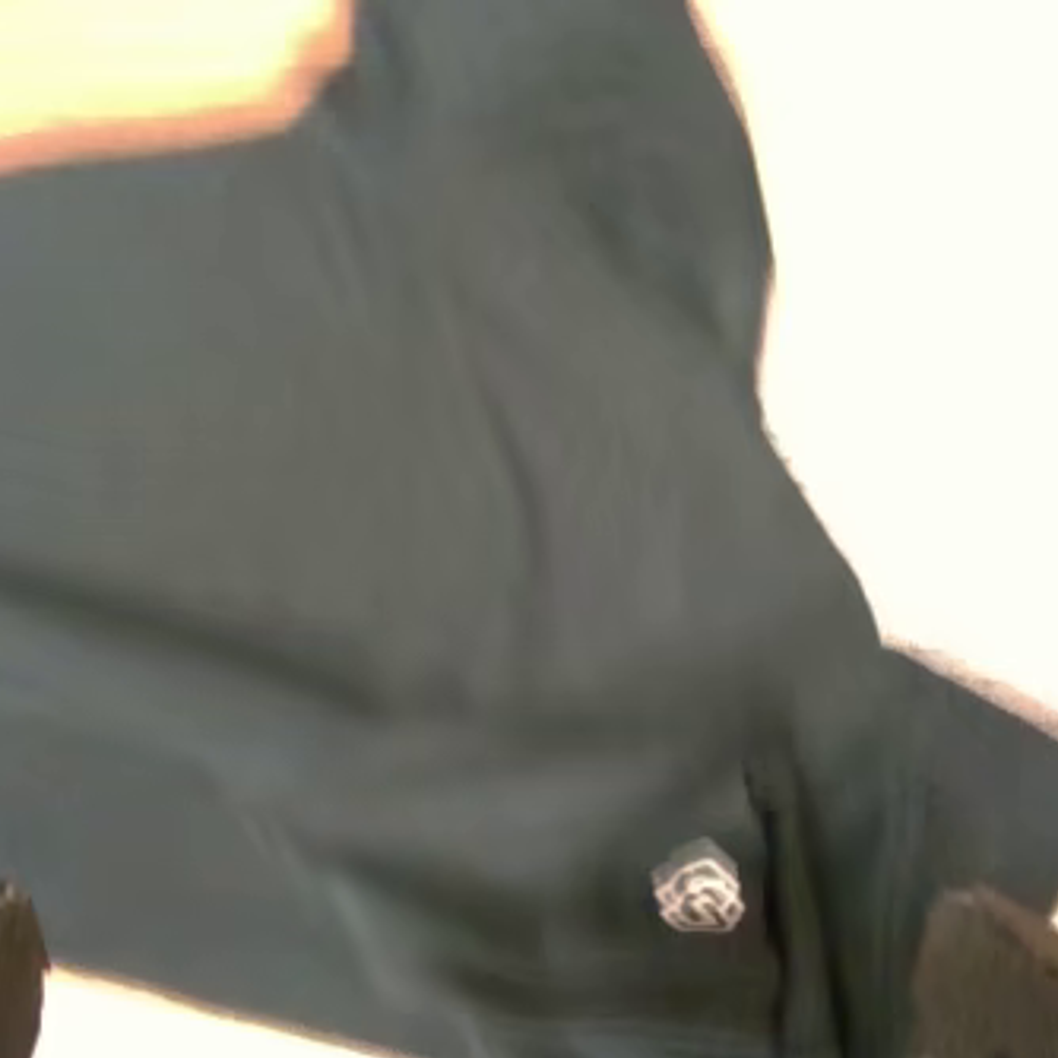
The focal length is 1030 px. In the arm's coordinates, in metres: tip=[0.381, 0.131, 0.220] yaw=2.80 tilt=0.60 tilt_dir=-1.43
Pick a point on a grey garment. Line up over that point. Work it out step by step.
Grey garment: at (210, 565)
Spot straight below the gripper: (708, 754)
Gap right in the picture ≈ -0.175 m
Gap up in the picture ≈ 0.061 m
Picture right, in the arm's axes = (cos(yaw), sin(yaw)) = (cos(2.80), sin(2.80)) = (-0.942, 0.335)
Picture up, in the arm's axes = (-sin(yaw), cos(yaw)) = (-0.335, -0.942)
Move = gap right × picture right + gap up × picture up = -0.175 × (-0.942, 0.335) + 0.061 × (-0.335, -0.942) = (0.144, -0.116) m
Goal = tip + move = (0.381, 0.131) + (0.144, -0.116) = (0.525, 0.015) m
Distance to move = √(0.144² + (-0.116)²) = 0.185 m
Lined up before the move (within 0.02 m)? 0.185 ≥ 0.02, so no
